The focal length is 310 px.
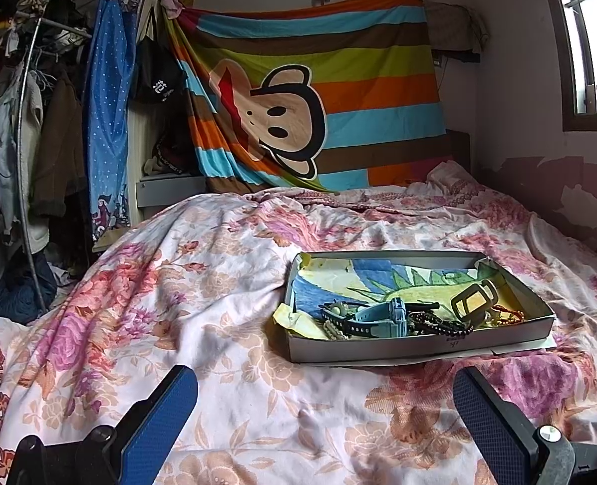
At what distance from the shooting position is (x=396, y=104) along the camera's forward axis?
161.7 centimetres

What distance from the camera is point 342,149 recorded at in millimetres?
1668

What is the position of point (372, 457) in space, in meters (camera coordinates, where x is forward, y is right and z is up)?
(0.198, 0.057, -0.172)

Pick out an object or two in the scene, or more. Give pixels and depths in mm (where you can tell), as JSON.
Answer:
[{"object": "black beaded bracelet", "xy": [441, 326]}, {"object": "shallow grey cardboard tray", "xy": [411, 351], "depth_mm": 295}, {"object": "floral bedspread", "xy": [181, 333], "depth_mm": 298}, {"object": "blue watch", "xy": [381, 318]}, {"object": "striped monkey blanket", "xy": [311, 98], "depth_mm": 1582}, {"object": "clothes rack", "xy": [18, 133]}]

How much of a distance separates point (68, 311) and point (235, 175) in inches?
44.47

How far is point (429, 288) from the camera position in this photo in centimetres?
45.4

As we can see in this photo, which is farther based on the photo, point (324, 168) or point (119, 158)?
point (324, 168)

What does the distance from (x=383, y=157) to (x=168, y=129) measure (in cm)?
119.8

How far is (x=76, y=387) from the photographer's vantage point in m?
0.20

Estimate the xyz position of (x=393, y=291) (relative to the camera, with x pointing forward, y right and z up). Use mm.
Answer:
(447, 144, -73)

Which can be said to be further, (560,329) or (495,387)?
(560,329)

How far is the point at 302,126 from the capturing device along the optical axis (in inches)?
63.88

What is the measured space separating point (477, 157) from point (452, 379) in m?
1.94

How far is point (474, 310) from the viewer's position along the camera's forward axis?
0.33 meters

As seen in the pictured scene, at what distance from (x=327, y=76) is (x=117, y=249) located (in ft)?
4.79

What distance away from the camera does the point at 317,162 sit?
1670 mm

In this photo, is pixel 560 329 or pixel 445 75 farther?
pixel 445 75

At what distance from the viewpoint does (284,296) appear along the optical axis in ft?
1.31
